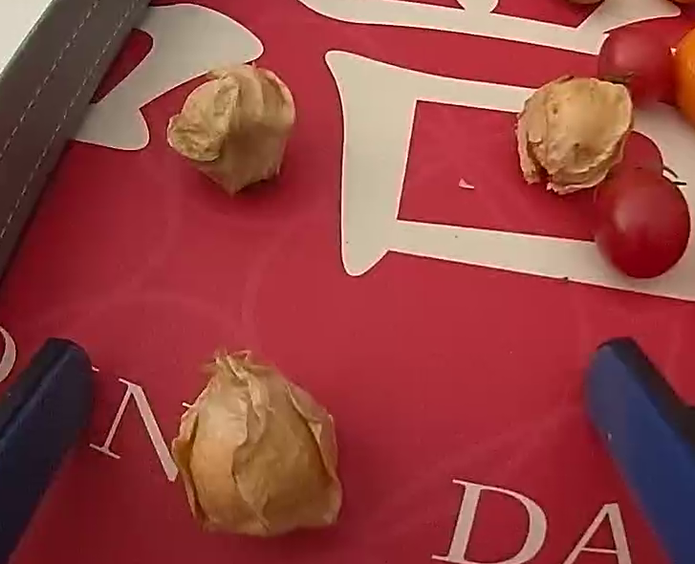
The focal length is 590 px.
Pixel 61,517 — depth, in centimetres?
10.1 centimetres

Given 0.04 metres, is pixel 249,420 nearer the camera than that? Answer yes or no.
no

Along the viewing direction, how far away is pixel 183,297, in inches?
4.8 inches

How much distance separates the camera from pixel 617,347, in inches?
4.1 inches

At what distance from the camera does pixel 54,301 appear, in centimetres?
12.1 centimetres

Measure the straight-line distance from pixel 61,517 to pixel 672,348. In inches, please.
5.2 inches

